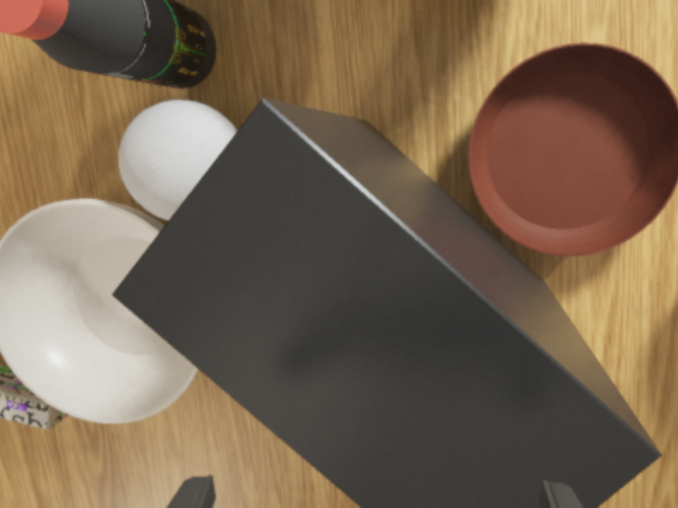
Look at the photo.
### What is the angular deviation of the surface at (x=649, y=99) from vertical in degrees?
Approximately 36 degrees.

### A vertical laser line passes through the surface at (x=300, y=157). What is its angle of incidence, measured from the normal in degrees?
Approximately 0 degrees.

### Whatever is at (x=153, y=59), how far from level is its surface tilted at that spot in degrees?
Approximately 90 degrees.

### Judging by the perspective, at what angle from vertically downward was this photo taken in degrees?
Approximately 17 degrees.

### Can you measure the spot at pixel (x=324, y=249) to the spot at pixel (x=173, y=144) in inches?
Approximately 6 inches.

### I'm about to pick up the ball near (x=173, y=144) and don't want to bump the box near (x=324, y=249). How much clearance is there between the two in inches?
Approximately 1 inch.

